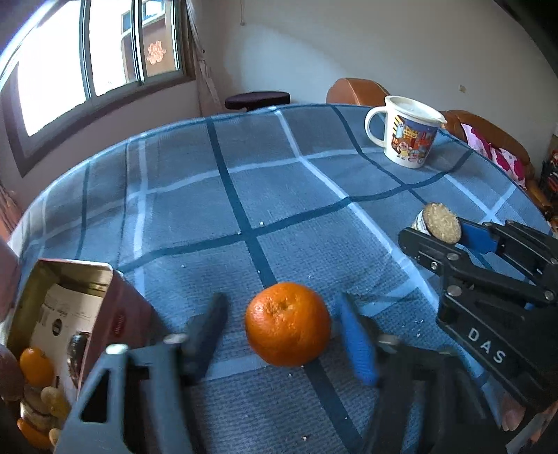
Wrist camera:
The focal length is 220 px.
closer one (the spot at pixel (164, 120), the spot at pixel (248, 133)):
The spot at pixel (248, 133).
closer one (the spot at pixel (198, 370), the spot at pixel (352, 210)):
The spot at pixel (198, 370).
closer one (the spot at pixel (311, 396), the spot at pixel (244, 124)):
The spot at pixel (311, 396).
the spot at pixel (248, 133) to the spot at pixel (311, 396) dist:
301 mm.
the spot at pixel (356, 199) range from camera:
209 mm.
